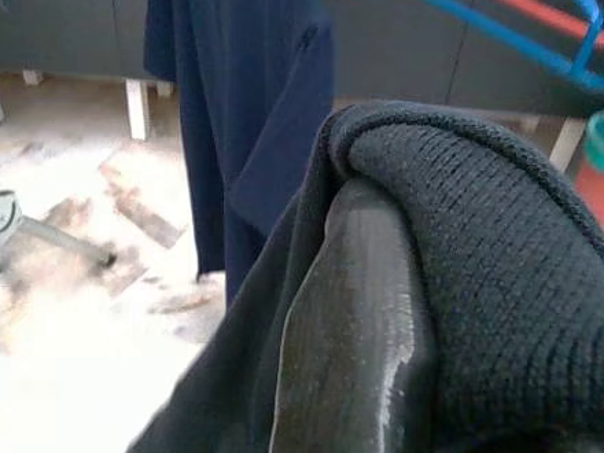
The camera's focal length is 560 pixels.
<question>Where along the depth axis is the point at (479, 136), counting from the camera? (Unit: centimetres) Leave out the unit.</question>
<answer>6.7</answer>
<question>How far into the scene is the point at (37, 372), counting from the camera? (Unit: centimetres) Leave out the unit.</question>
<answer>90.9</answer>
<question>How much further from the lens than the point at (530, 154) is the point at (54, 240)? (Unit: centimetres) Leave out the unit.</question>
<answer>88.5</answer>
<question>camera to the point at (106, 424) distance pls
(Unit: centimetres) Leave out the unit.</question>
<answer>85.3</answer>
